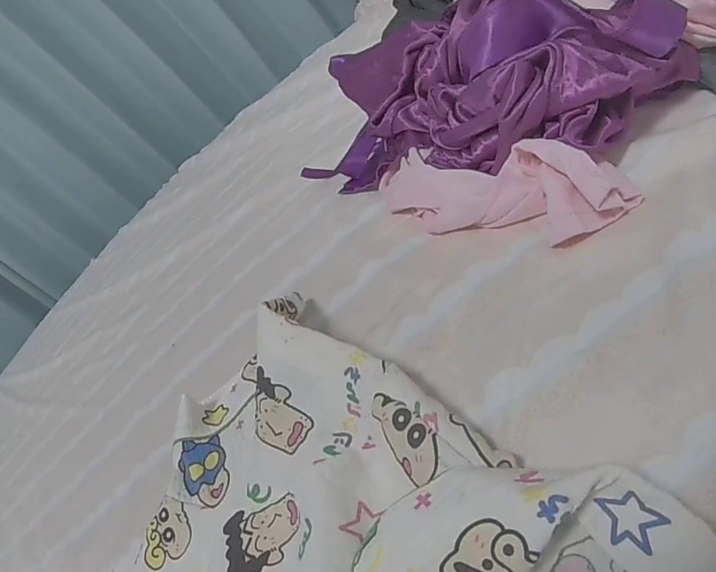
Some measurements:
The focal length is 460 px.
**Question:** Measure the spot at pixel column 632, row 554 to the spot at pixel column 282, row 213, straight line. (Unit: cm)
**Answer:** 46.0

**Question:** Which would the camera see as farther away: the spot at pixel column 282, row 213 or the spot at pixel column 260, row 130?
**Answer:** spot at pixel column 260, row 130

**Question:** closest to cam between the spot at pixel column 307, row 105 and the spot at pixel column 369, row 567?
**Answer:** spot at pixel column 369, row 567

